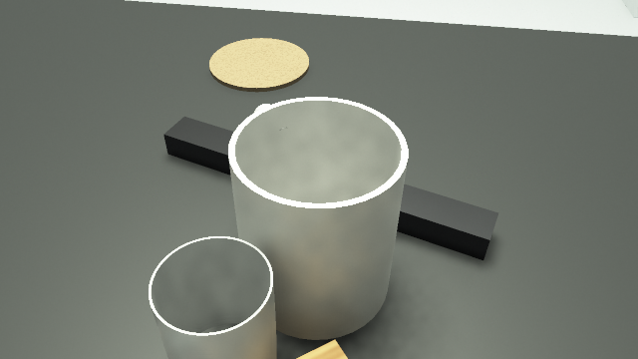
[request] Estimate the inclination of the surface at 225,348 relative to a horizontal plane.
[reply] 90°
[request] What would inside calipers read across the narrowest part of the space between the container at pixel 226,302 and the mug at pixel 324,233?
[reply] 7 millimeters
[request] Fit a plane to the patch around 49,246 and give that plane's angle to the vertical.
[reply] 90°
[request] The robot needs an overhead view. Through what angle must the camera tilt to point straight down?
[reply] 49°
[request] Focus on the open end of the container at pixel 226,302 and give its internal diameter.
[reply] 49 millimeters
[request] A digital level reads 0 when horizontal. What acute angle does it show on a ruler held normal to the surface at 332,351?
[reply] 90°
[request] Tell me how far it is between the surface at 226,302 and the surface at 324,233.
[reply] 75 millimeters
